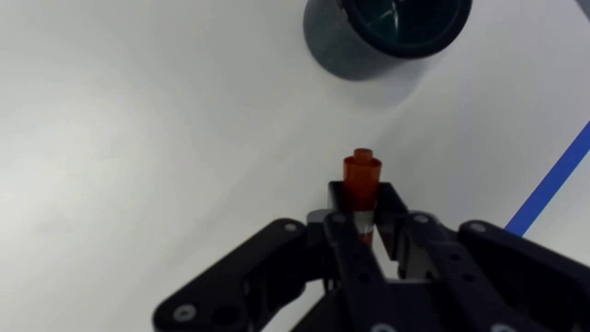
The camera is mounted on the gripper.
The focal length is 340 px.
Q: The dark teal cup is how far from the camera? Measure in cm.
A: 28.5 cm
